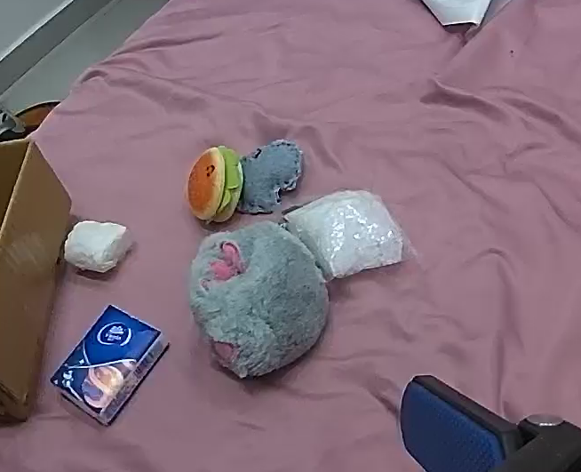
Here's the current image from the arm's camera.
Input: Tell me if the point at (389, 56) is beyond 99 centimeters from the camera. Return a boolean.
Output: False
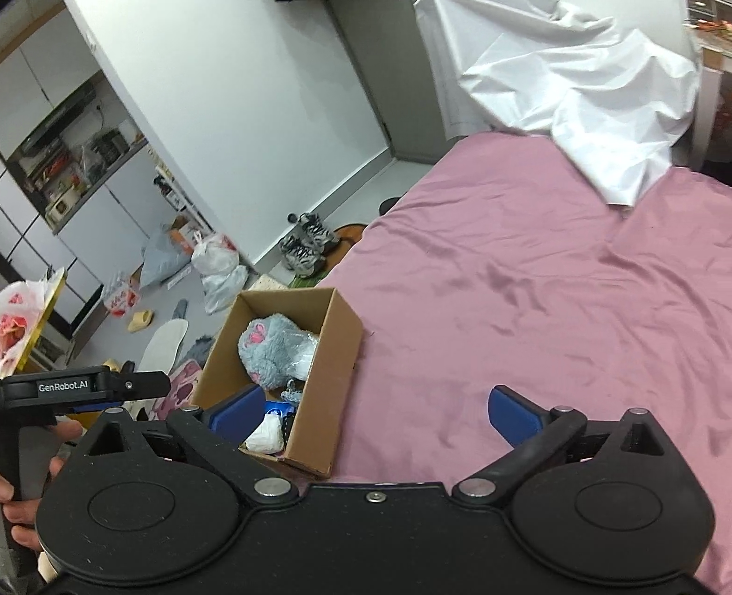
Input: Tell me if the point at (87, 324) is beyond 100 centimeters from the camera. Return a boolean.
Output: True
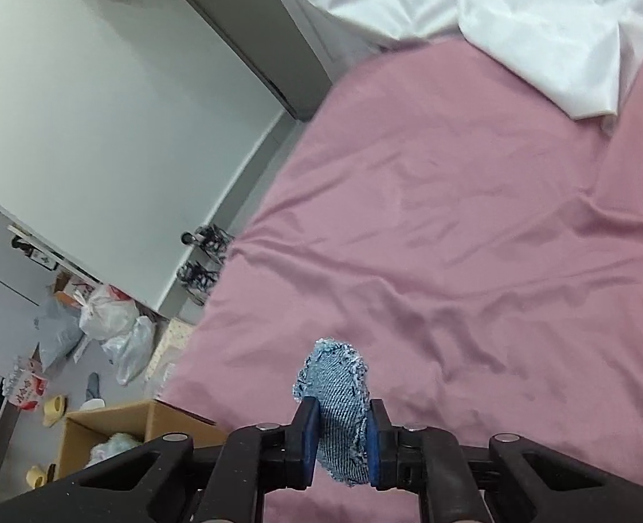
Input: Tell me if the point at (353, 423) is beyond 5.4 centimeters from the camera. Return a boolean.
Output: True
